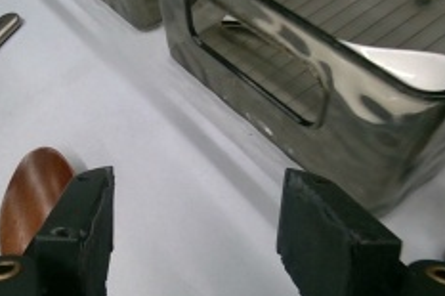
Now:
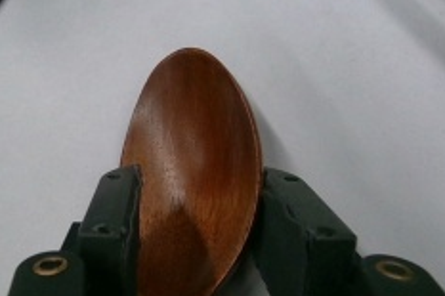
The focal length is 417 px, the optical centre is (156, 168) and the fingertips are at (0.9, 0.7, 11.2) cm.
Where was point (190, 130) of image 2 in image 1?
[45, 206]
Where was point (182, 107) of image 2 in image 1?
[38, 189]
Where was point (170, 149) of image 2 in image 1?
[26, 222]
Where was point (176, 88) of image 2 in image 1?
[35, 175]
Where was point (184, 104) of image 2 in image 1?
[40, 186]
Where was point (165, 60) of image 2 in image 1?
[26, 156]
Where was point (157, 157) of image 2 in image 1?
[18, 229]
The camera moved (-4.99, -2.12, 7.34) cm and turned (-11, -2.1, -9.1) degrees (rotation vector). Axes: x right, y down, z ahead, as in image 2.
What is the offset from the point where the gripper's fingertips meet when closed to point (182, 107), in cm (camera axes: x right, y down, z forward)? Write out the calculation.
Same point in image 1: (38, 189)
Lens distortion: small
Corrected for the turn = (38, 189) rotated by (11, 2.1, 9.1) degrees = (57, 91)
Disparity in x = 57 - 182 = -125 px
Pixels from centre = 57 - 156 = -99 px
Depth = (focal length * move right - pixels from centre * move ahead) / disparity = (417 * (-4.99) - (-99) * 7.34) / (-125) = (-2080.83 - (-726.66)) / (-125) = -1354.17 / (-125) = 10.8 cm
Right of the camera = (x - centre x) * depth / focal length = (182 - 156) * 10.8 / 417 = 0.7 cm
Down from the camera = (y - centre y) * depth / focal length = (107 - 168) * 10.8 / 417 = -1.6 cm
From the fingertips = (right, down, depth) - fingertips = (0.7, -1.6, 10.8) - (0.9, 0.7, 11.2) = (-0.2, -2.3, -0.4) cm
Would closing now pinch that exact spot? no
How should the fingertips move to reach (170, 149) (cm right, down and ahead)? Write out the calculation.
Same point in image 1: (26, 222)
Lens distortion: small
Corrected for the turn = (26, 222) rotated by (11, 2.1, 9.1) degrees = (42, 122)
Disparity in x = 42 - 170 = -128 px
Pixels from centre = 42 - 156 = -114 px
Depth = (focal length * move right - pixels from centre * move ahead) / disparity = (417 * (-4.99) - (-114) * 7.34) / (-128) = (-2080.83 - (-836.76)) / (-128) = -1244.07 / (-128) = 9.7 cm
Right of the camera = (x - centre x) * depth / focal length = (170 - 156) * 9.7 / 417 = 0.3 cm
Down from the camera = (y - centre y) * depth / focal length = (149 - 168) * 9.7 / 417 = -0.4 cm
From the fingertips = (right, down, depth) - fingertips = (0.3, -0.4, 9.7) - (0.9, 0.7, 11.2) = (-0.6, -1.1, -1.5) cm
Would closing now pinch that exact spot? maybe
